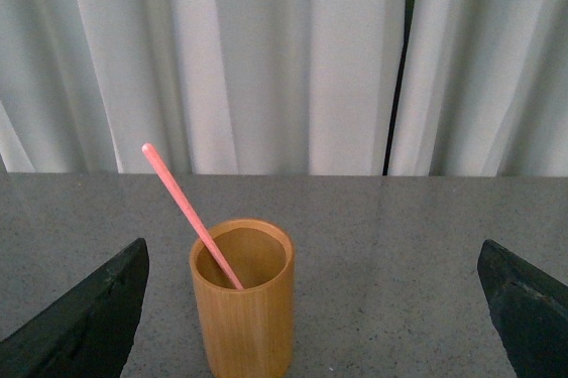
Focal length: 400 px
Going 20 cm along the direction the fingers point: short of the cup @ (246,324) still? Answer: no
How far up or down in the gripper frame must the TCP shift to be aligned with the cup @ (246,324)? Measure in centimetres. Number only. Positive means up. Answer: -18.0
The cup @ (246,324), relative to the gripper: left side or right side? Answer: left
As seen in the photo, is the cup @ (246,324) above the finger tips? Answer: no
